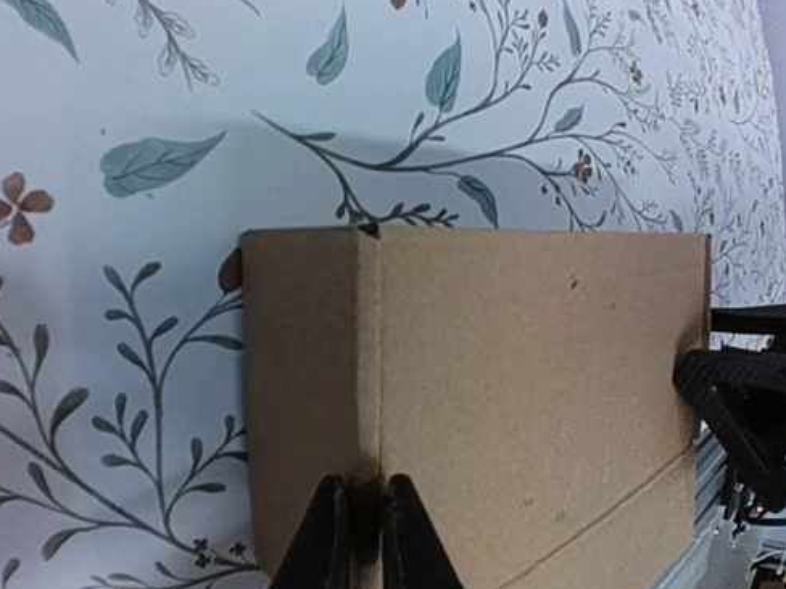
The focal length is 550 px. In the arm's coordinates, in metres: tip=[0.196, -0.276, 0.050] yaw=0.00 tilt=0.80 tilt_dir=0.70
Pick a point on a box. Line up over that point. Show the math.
Box: pixel (532, 354)
Going straight down, the gripper lands at: (305, 465)
Offset right in the image ≈ 0.047 m
Offset up in the image ≈ 0.022 m
Image right, in the arm's axes = (cos(yaw), sin(yaw)) = (cos(0.00), sin(0.00)) = (1.000, 0.000)
Image up, in the arm's axes = (-sin(yaw), cos(yaw)) = (0.000, 1.000)
Move = offset right · image right + offset up · image up = 0.047 · (1.000, 0.000) + 0.022 · (0.000, 1.000) = (0.047, 0.022) m
New position = tip + move = (0.196, -0.276) + (0.047, 0.022) = (0.243, -0.254) m
Distance to move = √(0.047² + 0.022²) = 0.052 m
Lined up to begin with (within 0.02 m)? 0.052 ≥ 0.02, so no
